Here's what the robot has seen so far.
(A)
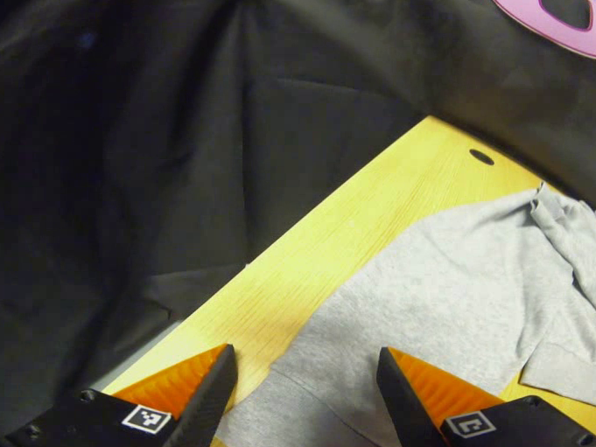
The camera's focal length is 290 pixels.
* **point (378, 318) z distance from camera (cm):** 17.8
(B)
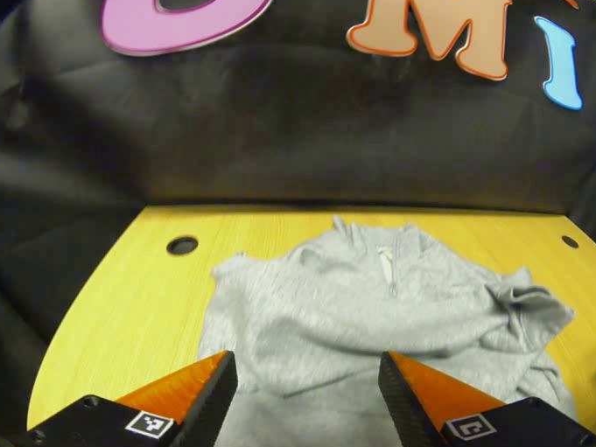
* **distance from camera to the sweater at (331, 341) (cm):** 21.5
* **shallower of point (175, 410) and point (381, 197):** point (175, 410)
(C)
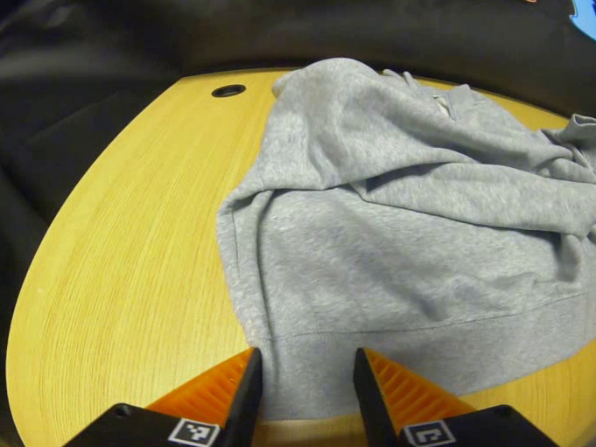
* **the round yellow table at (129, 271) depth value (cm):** 18.0
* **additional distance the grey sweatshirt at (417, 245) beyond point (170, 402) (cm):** 9.4
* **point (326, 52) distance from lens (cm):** 41.9
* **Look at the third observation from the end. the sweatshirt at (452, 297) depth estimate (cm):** 19.2
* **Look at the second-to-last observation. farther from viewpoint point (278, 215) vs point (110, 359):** point (278, 215)
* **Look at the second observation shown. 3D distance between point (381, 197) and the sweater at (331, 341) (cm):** 36.6
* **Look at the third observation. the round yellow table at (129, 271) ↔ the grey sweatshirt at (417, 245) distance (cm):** 20.6
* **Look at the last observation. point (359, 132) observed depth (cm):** 19.8
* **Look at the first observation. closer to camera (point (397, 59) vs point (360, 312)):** point (360, 312)
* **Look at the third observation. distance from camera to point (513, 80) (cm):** 39.0
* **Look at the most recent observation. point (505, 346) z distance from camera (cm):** 11.9
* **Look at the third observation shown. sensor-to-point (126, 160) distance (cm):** 27.9
